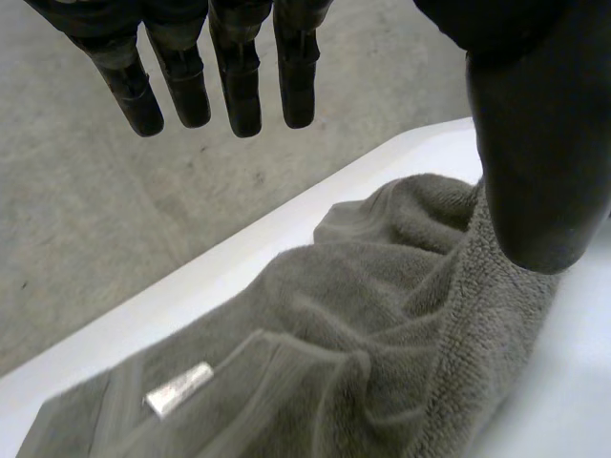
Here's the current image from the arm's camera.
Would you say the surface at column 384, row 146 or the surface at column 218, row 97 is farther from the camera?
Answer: surface at column 384, row 146
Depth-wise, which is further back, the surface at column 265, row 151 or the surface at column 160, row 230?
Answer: surface at column 265, row 151
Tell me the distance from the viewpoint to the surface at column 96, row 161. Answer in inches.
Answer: 23.2
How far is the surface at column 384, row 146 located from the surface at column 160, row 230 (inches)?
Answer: 21.8
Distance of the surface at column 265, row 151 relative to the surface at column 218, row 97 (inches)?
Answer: 5.3
